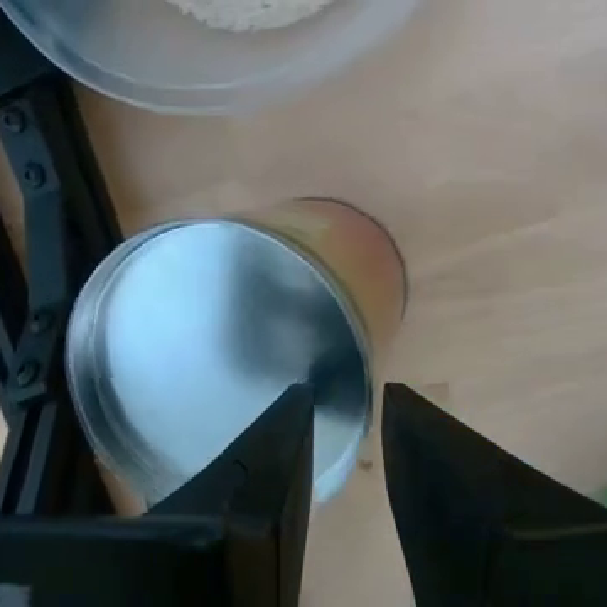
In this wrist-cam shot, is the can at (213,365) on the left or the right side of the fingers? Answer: For the can at (213,365), it's left.
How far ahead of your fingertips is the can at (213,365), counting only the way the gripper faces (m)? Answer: The can at (213,365): 0.008 metres.
